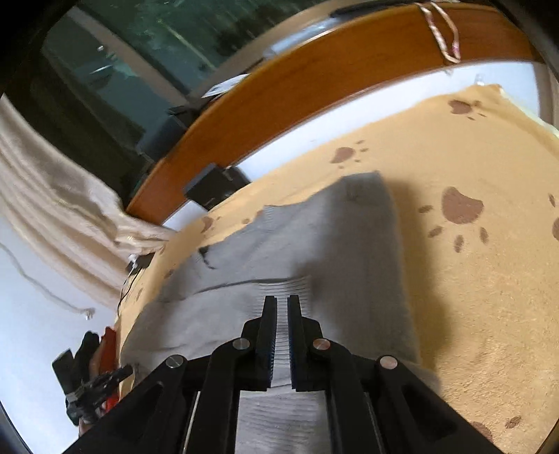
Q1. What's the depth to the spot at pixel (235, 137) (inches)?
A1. 13.1 in

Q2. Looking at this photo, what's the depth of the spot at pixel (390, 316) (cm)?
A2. 11.8 cm

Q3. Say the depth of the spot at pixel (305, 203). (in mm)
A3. 236 mm

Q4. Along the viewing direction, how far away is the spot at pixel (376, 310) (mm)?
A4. 126 mm

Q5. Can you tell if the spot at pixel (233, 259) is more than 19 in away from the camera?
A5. No

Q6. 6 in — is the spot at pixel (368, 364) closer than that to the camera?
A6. Yes

